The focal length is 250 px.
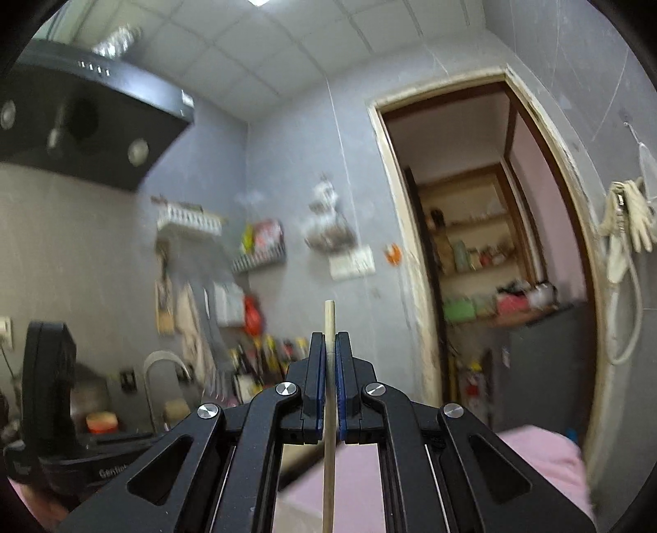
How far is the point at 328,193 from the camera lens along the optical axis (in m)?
0.956

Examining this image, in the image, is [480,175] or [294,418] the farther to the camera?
[480,175]

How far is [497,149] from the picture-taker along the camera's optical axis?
1.643m

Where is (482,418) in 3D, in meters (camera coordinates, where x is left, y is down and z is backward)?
(-1.091, 1.012, -1.289)

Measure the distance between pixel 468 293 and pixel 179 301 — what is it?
202.0 centimetres

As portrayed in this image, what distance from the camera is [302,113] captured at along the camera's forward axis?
3.815 feet

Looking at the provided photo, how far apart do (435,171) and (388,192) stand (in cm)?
143.5

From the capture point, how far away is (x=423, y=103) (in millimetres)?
921

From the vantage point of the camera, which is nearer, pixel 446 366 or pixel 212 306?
pixel 212 306

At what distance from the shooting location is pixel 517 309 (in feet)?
4.215

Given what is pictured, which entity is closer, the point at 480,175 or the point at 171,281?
the point at 171,281

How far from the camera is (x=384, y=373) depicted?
0.829 metres

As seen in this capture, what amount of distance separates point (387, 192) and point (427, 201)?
1.459 meters

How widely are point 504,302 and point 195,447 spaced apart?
6.517 ft

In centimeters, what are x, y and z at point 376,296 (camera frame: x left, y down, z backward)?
(-17.8, 8.0, -87.8)

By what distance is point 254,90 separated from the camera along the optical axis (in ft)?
3.716

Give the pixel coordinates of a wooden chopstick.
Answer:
(329, 324)

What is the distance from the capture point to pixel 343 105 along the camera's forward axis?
103.8 cm
